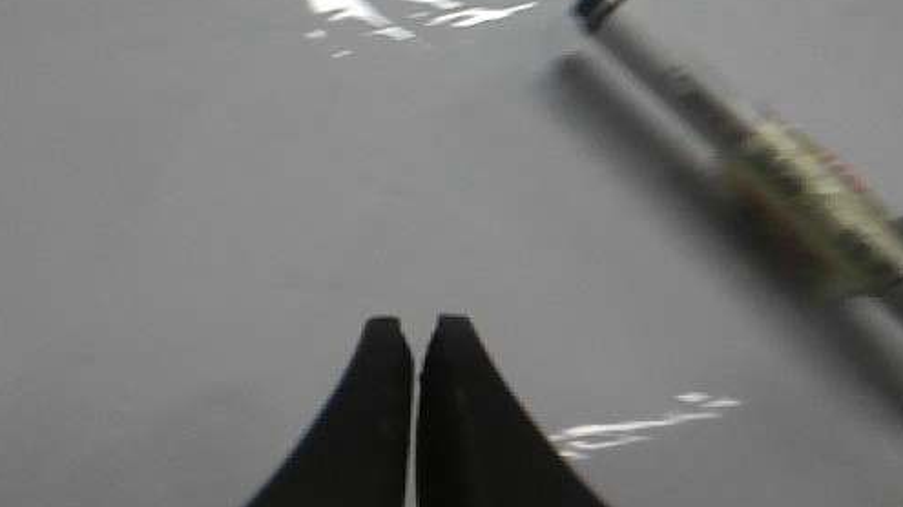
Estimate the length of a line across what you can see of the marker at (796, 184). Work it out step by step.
Actual size: about 2.5 cm
Endpoints: (764, 226), (825, 148)
Size in the image = sqrt((825 - 764)^2 + (226 - 148)^2) = 99 px
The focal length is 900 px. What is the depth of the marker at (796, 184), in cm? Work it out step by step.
Distance = focal length * actual size / size in the image = 900 * 2.5 / 99 = 22.7 cm
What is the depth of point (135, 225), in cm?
22.3
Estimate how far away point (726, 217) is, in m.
0.233
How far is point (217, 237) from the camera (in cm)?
22.3
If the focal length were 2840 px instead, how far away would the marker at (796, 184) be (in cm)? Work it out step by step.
Distance = focal length * actual size / size in the image = 2840 * 2.5 / 99 = 71.7 cm
